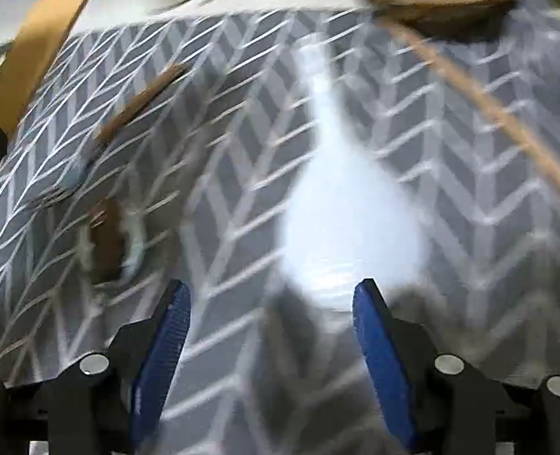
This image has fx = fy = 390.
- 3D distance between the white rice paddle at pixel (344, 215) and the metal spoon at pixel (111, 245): 4.9 in
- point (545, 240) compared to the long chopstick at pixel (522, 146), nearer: point (545, 240)
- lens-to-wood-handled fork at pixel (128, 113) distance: 9.9 in
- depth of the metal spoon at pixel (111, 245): 7.8 in
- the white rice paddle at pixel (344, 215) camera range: 7.0 in
